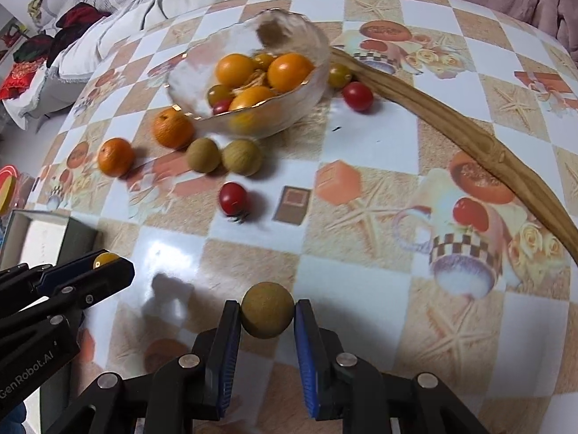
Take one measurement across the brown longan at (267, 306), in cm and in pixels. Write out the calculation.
Actual size ~ 2.5 cm
Opposite edges: (267, 281), (267, 338)
Size in pixels = 338 - 281 = 57 px
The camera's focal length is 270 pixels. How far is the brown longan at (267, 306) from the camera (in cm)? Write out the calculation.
Distance = focal length * actual size / size in pixels = 270 * 2.5 / 57 = 11.8 cm
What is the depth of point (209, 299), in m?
0.17
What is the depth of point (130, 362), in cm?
17.4
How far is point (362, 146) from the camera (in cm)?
16.7
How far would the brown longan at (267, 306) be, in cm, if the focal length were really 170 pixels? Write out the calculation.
Distance = focal length * actual size / size in pixels = 170 * 2.5 / 57 = 7.5 cm
